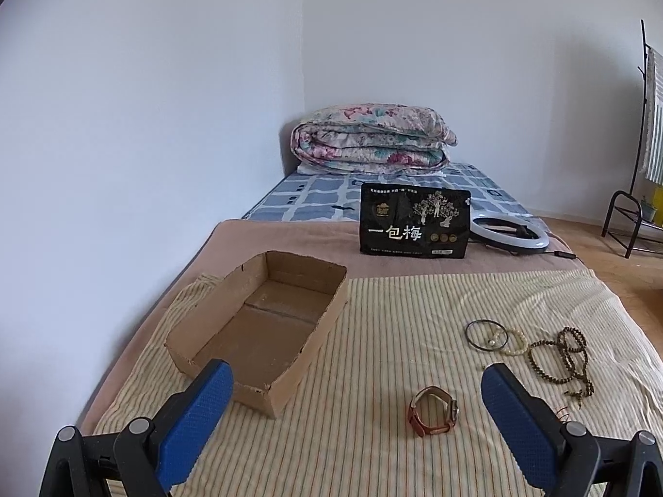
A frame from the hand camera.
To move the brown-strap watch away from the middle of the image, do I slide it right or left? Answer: right
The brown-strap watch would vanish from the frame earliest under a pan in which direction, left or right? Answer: left
